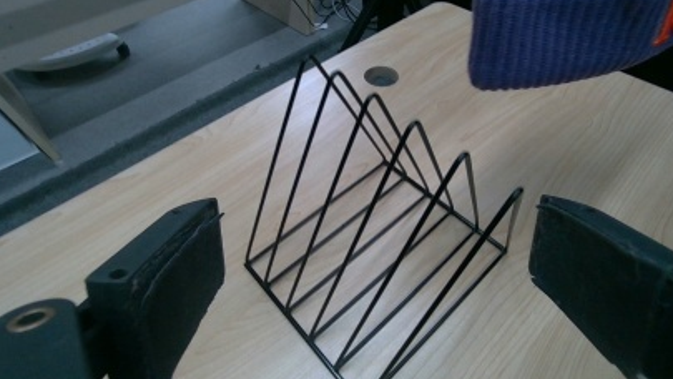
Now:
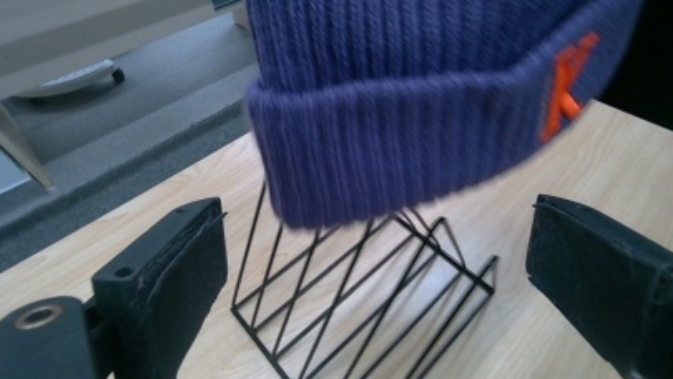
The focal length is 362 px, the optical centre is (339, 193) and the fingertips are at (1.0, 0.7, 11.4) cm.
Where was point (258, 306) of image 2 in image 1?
[271, 262]
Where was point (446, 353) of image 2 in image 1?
[457, 308]
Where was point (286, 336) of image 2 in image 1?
[299, 290]
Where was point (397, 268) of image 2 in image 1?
[409, 228]
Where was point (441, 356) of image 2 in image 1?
[452, 311]
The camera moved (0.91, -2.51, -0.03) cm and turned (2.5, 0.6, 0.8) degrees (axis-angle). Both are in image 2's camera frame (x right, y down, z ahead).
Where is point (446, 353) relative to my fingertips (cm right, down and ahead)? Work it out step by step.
Same point in image 1: (457, 308)
Lens distortion: small
Without the rotation = (457, 308) rotated by (-2.5, -0.6, -0.8) degrees = (456, 324)
Disparity in y = 324 - 353 = -29 px
Pixels from centre = 324 - 193 = 131 px
Depth = (focal length × move down - pixels from centre × move ahead) / disparity = (362 × (-2.51) - 131 × (-0.03)) / (-29) = (-908.62 - (-3.93)) / (-29) = -904.69 / (-29) = 31.2 cm
Right of the camera = (x - centre x) × depth / focal length = (446 - 339) × 31.2 / 362 = 9.2 cm
Down from the camera = (y - centre y) × depth / focal length = (353 - 193) × 31.2 / 362 = 13.8 cm
Offset = (right, down, depth) - fingertips = (9.2, 13.8, 31.2) - (1.0, 0.7, 11.4) = (8.2, 13.1, 19.8) cm
Between the fingers? no
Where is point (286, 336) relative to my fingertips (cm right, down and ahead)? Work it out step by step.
Same point in image 1: (299, 290)
Lens distortion: small
Without the rotation = (299, 290) rotated by (-2.5, -0.6, -0.8) degrees = (296, 308)
Disparity in y = 308 - 336 = -28 px
Pixels from centre = 308 - 193 = 115 px
Depth = (focal length × move down - pixels from centre × move ahead) / disparity = (362 × (-2.51) - 115 × (-0.03)) / (-28) = (-908.62 - (-3.45)) / (-28) = -905.17 / (-28) = 32.3 cm
Right of the camera = (x - centre x) × depth / focal length = (286 - 339) × 32.3 / 362 = -4.7 cm
Down from the camera = (y - centre y) × depth / focal length = (336 - 193) × 32.3 / 362 = 12.8 cm
Offset = (right, down, depth) - fingertips = (-4.7, 12.8, 32.3) - (1.0, 0.7, 11.4) = (-5.7, 12.1, 20.9) cm
Between the fingers? no
